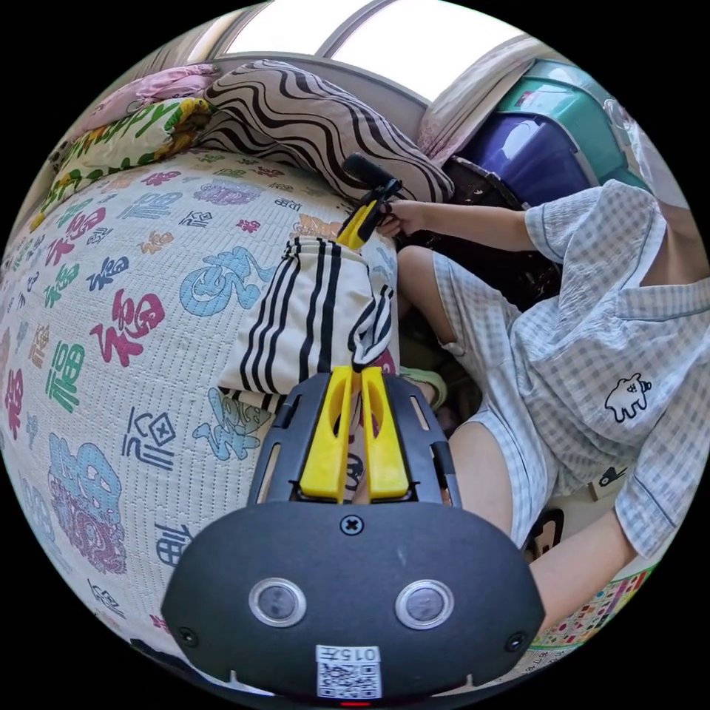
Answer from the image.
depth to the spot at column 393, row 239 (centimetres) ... 66.1
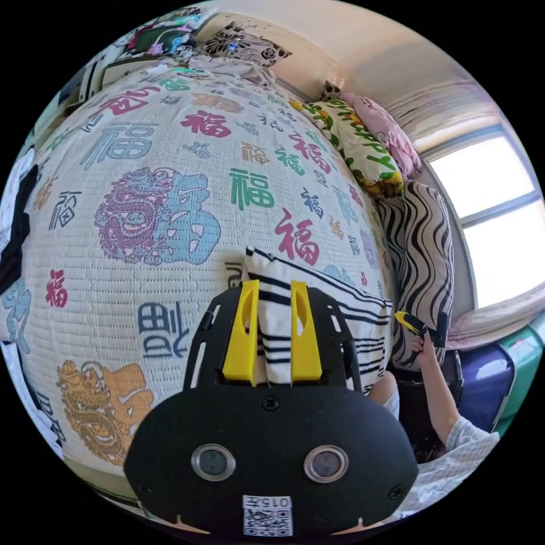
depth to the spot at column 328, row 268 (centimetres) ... 39.8
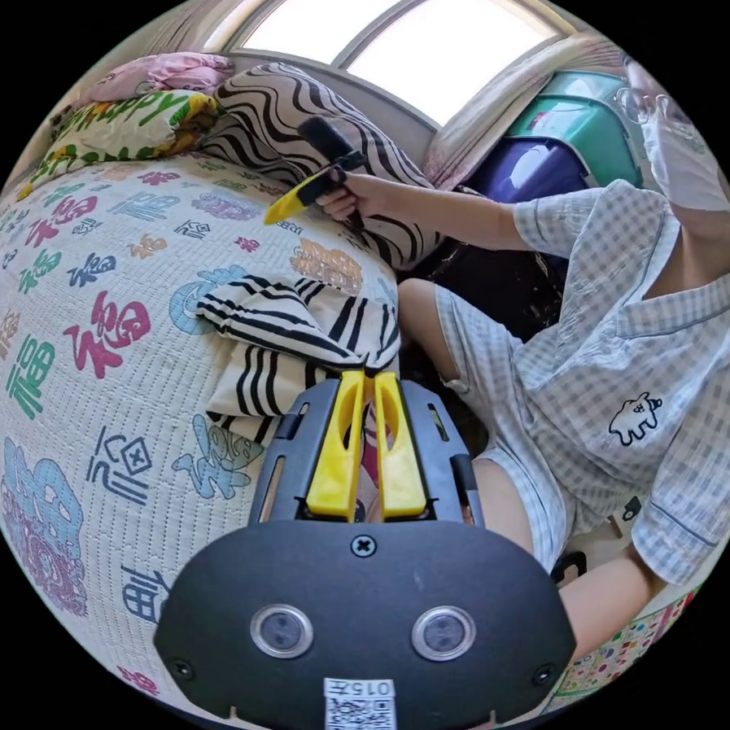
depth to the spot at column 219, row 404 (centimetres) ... 22.0
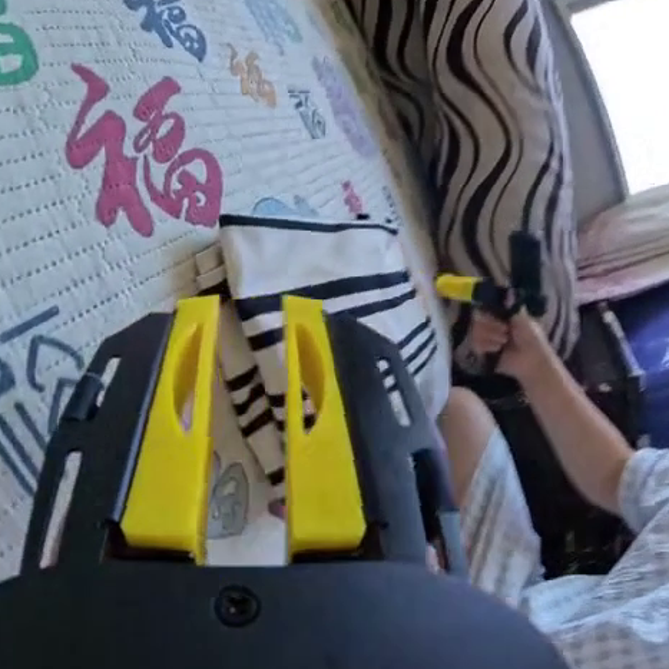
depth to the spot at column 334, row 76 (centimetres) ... 55.6
